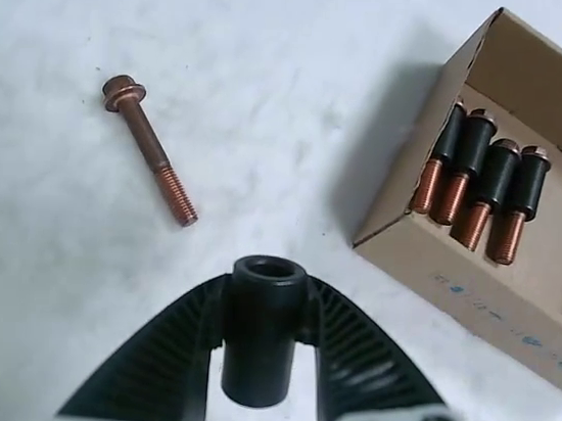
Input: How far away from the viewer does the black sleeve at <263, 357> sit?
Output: 122 millimetres
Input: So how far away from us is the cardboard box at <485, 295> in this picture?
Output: 202 millimetres
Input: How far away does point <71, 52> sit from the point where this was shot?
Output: 232 millimetres
